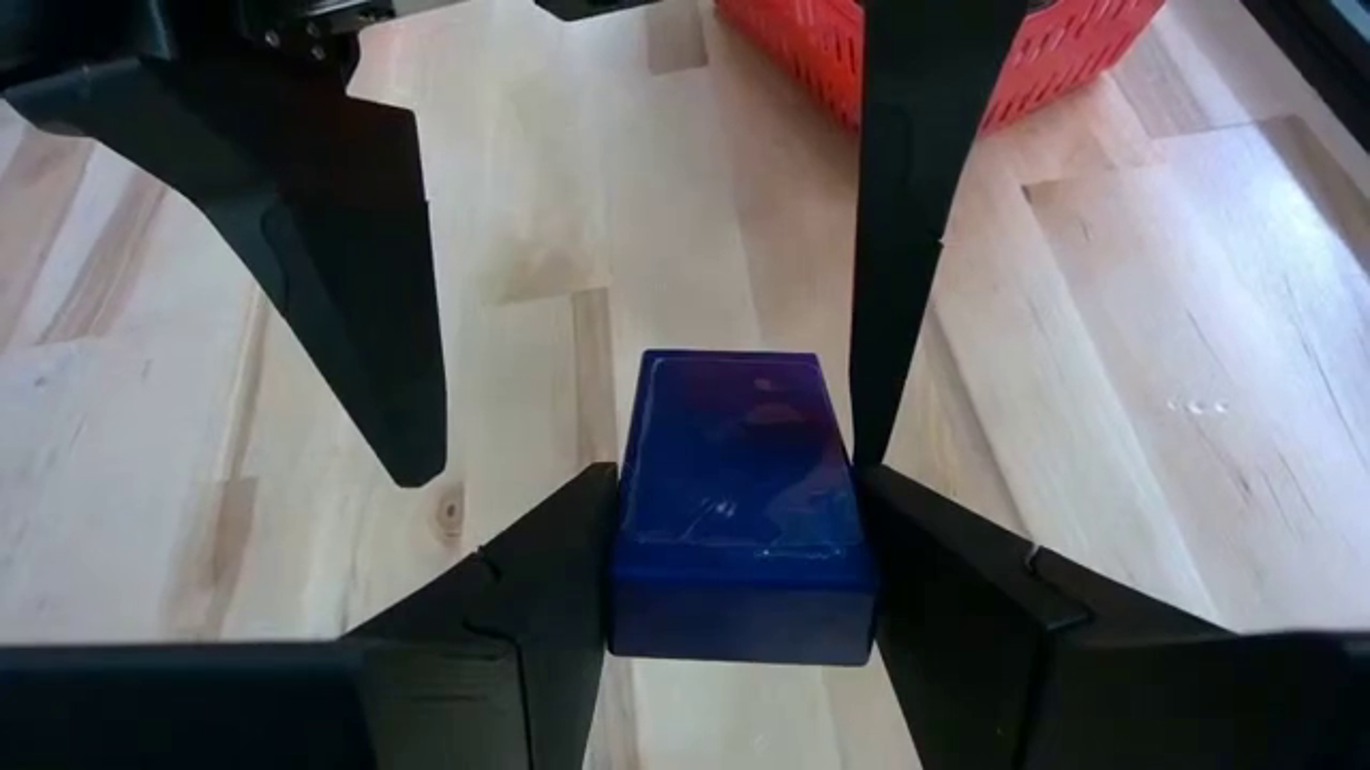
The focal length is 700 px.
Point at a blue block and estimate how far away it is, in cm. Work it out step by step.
Pixel: (743, 559)
Endpoints: (621, 502), (856, 510)
Span in the image = √((856 - 621)² + (510 - 502)²) = 235 px
Actual span ≈ 3.1 cm
Depth = focal length × actual span / span in the image = 700 × 3.1 / 235 = 9.2 cm
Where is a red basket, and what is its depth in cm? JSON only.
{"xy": [1077, 35], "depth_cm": 19.7}
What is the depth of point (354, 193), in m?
0.12
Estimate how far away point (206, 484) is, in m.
0.21
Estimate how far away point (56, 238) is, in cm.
27.3
